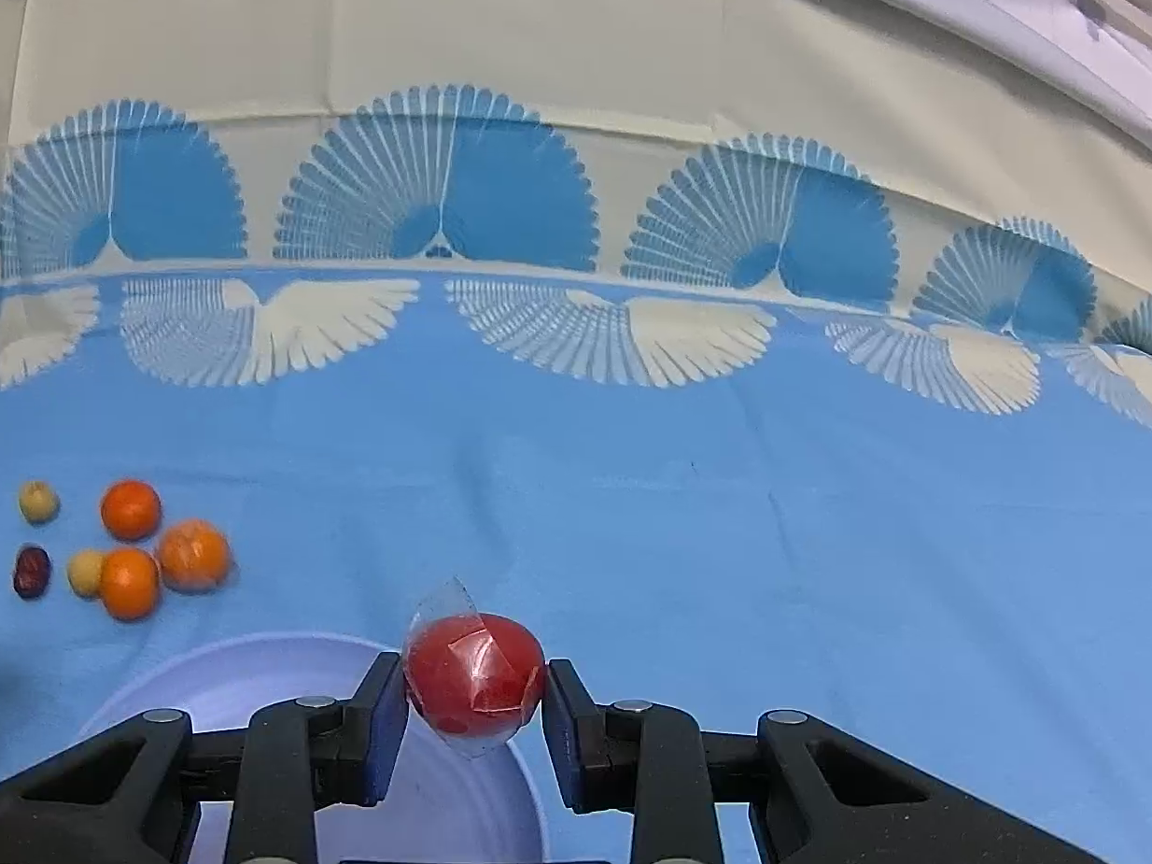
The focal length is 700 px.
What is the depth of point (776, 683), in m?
0.296
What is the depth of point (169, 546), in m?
0.341
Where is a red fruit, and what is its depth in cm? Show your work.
Location: (473, 673)
Edges: (474, 616), (474, 736)
Size in the image = 736 - 616 = 120 px
True size ≈ 2.6 cm
Distance from the camera = focal length * true size / size in the image = 700 * 2.6 / 120 = 15.2 cm
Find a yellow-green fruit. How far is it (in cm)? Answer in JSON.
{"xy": [85, 573], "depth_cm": 33.6}
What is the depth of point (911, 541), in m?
0.360
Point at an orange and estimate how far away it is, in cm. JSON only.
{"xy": [132, 576], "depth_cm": 32.5}
